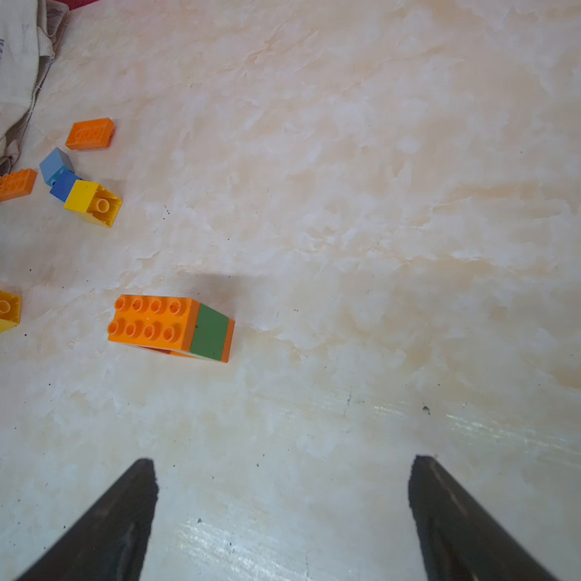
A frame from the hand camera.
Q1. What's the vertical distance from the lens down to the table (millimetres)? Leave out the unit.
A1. 229

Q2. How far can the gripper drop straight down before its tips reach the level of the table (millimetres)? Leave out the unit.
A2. 129

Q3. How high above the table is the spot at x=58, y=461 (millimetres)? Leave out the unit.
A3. 0

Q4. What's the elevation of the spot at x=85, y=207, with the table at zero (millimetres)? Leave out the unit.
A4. 28

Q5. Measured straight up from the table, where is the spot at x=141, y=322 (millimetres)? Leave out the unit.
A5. 58

